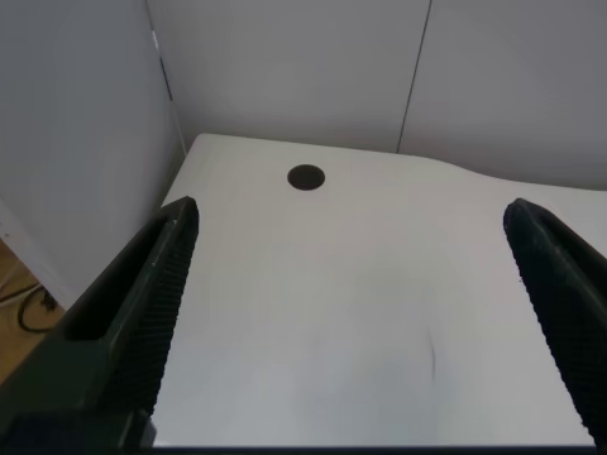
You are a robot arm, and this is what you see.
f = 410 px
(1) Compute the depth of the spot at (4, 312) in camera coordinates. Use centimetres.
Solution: 132
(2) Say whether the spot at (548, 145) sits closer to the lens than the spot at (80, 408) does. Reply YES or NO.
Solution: NO
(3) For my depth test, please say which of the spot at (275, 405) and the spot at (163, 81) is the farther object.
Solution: spot at (163, 81)
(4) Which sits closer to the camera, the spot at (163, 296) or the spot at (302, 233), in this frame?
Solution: spot at (163, 296)
